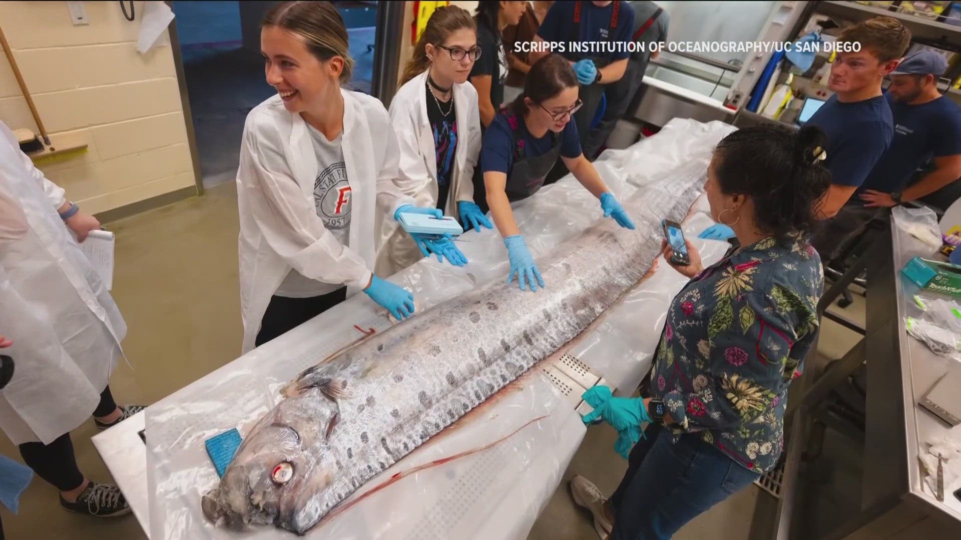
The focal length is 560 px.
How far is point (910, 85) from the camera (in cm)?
238.1
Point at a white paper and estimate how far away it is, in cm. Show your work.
Position in the image: (100, 255)
Opposite edges: (94, 231), (109, 289)
Size in pixels = sqrt((109 - 94)^2 + (289 - 231)^2) = 60 px
Real size: about 17.4 cm
Distance from the camera = focal length * real size / size in pixels = 560 * 17.4 / 60 = 162.4 cm
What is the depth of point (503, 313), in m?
1.699
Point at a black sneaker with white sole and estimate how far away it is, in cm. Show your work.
Position in the image: (99, 502)
Opposite edges: (60, 502), (126, 502)
Size in pixels = 126 - 60 = 66 px
Real size: about 20.4 cm
Distance from the camera = focal length * real size / size in pixels = 560 * 20.4 / 66 = 173.1 cm
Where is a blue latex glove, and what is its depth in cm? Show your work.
Position in the image: (617, 416)
Opposite edges: (589, 388), (639, 438)
Size in pixels = sqrt((639 - 589)^2 + (438 - 388)^2) = 71 px
Real size: about 18.9 cm
Distance from the camera = focal length * real size / size in pixels = 560 * 18.9 / 71 = 149.1 cm
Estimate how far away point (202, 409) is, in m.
1.341
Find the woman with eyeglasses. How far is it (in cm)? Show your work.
Position in the image: (437, 135)
Opposite edges: (426, 256), (449, 6)
Size in pixels = sqrt((449 - 426)^2 + (256 - 6)^2) = 251 px
Real size: about 88.7 cm
Distance from the camera = focal length * real size / size in pixels = 560 * 88.7 / 251 = 197.9 cm
